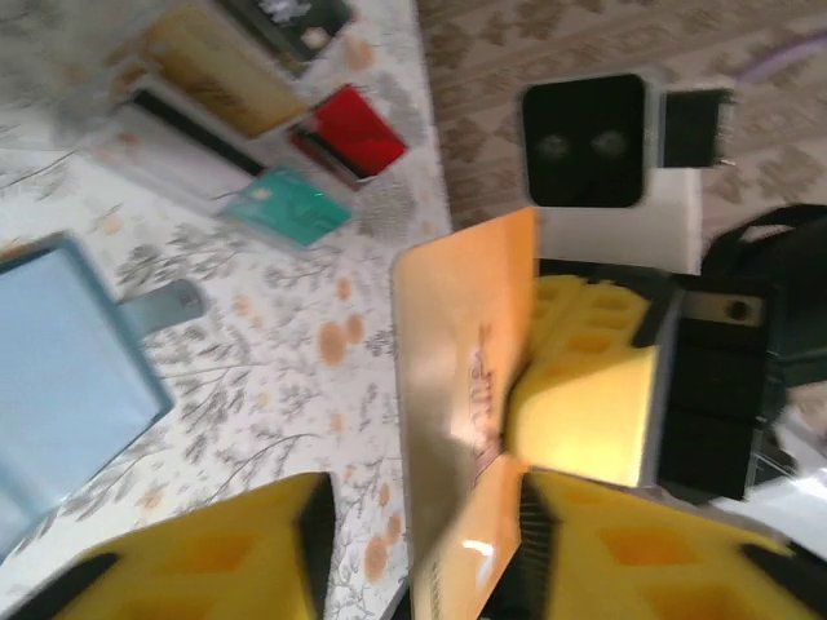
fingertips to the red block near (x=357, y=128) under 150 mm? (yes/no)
no
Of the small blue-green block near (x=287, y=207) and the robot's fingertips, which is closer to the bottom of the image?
the robot's fingertips
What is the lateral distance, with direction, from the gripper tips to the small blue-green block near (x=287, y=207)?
left by 93 mm
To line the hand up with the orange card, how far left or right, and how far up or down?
right by 5 mm and up by 23 mm
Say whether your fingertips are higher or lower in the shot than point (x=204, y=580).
higher
